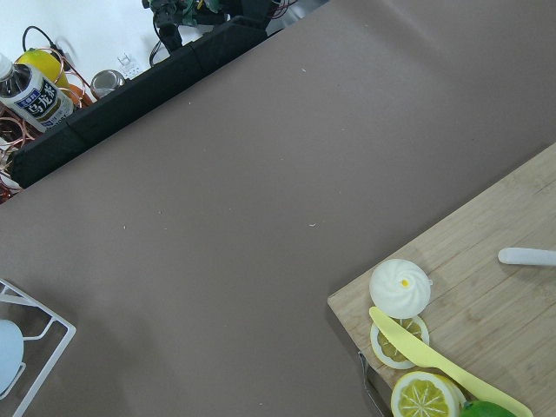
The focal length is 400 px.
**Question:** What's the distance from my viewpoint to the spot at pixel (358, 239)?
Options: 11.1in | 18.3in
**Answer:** 18.3in

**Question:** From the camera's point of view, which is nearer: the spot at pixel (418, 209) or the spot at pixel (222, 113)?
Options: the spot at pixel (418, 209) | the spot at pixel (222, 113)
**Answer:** the spot at pixel (418, 209)

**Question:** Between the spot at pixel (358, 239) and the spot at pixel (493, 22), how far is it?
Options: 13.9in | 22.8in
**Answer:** 13.9in

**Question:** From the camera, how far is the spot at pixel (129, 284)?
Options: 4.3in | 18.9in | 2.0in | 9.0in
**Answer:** 18.9in

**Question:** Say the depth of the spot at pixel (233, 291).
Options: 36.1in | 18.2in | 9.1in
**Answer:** 18.2in

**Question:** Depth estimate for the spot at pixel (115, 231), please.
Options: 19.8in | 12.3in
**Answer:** 19.8in

